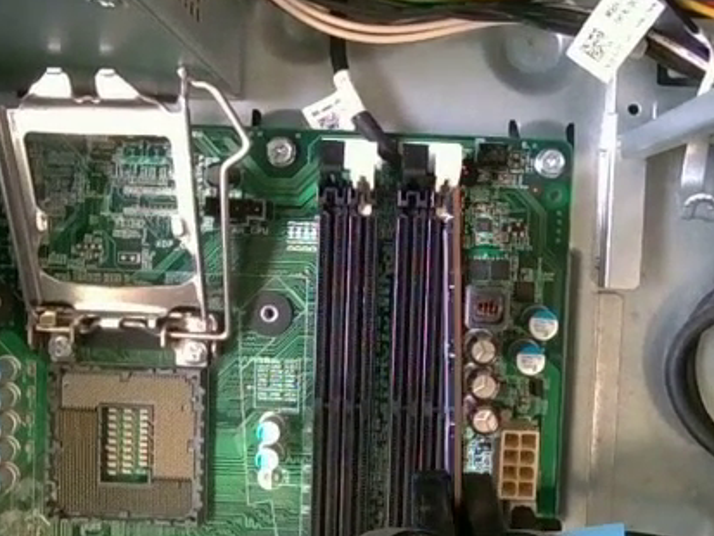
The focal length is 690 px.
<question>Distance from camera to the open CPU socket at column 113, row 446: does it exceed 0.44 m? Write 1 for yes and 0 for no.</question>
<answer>0</answer>
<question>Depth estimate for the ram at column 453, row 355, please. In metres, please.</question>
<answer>0.173 m</answer>
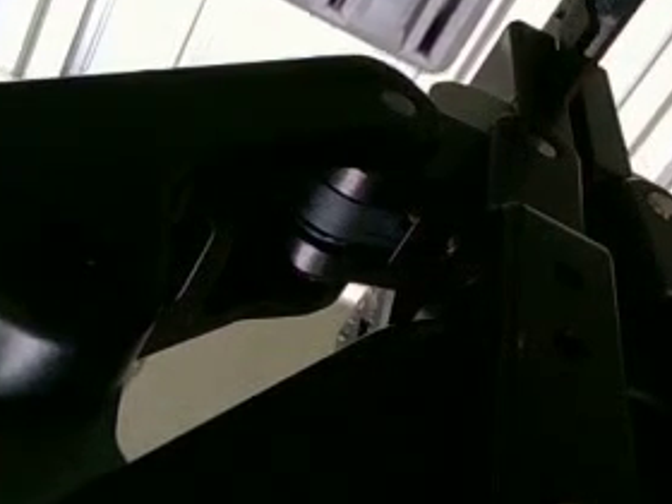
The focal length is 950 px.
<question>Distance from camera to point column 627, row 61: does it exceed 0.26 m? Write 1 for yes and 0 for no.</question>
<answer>1</answer>
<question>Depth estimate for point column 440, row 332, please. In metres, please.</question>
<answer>0.090 m</answer>
